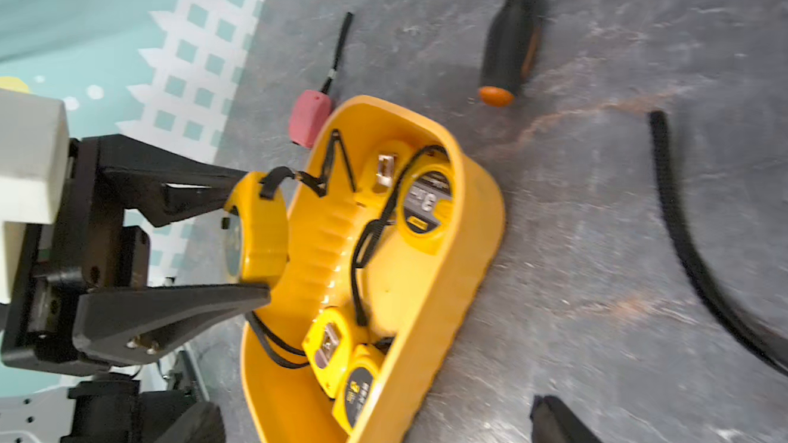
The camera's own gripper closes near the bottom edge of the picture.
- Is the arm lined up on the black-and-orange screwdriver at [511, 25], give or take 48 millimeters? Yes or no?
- No
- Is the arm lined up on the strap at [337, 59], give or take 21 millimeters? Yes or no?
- No
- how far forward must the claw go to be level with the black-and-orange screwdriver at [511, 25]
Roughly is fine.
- Roughly 0.21 meters ahead of the tips.
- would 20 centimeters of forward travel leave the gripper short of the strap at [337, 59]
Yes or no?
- Yes
